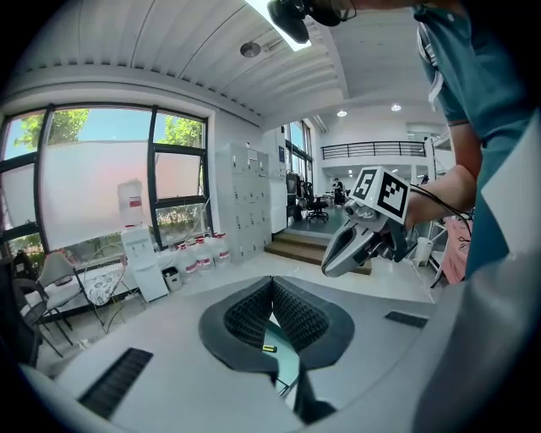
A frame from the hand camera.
Which one is farther, camera-wise: the point at (307, 216) or the point at (206, 142)?
a. the point at (206, 142)
b. the point at (307, 216)

b.

Let me know the depth of the point at (363, 212).
a. 80 cm
b. 38 cm
c. 19 cm
d. 9 cm

c.

Work out how far the point at (352, 134) is from the point at (353, 203).
a. 630 cm
b. 965 cm

b.

